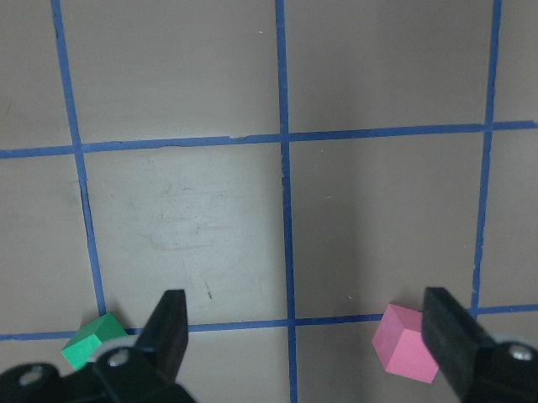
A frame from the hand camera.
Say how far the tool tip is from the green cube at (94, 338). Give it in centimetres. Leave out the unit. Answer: 38.9
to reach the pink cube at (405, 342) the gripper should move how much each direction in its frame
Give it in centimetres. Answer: right 13.3, down 18.4, forward 26.6
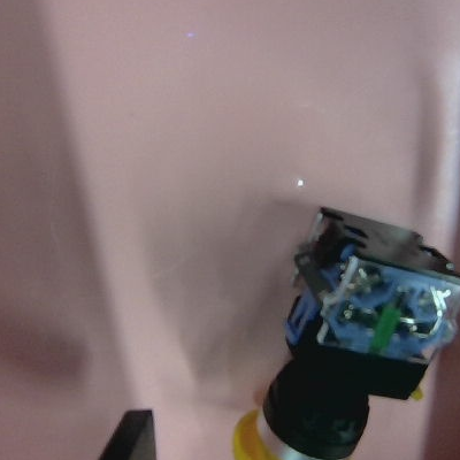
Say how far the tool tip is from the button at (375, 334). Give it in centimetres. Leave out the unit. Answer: 4.6
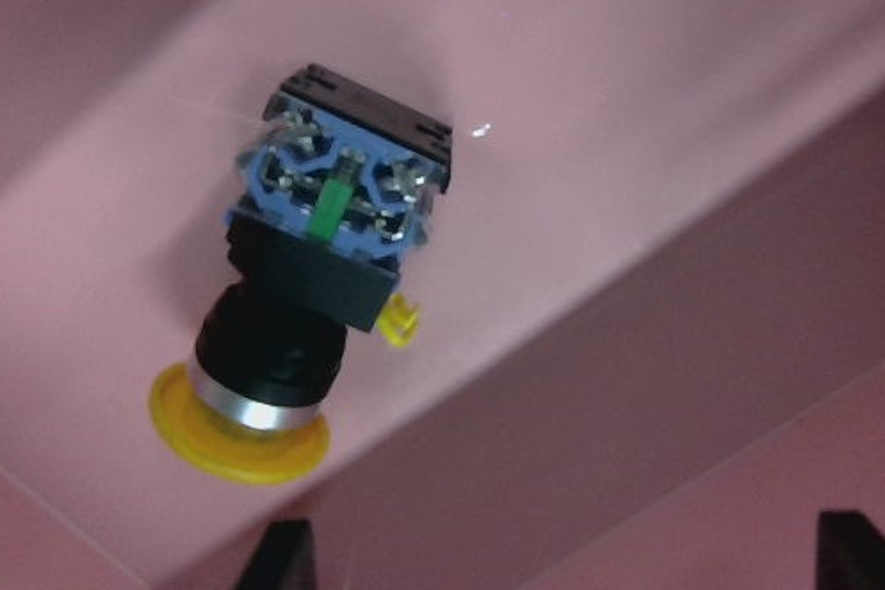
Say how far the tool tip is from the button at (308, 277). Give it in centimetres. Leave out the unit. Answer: 6.9
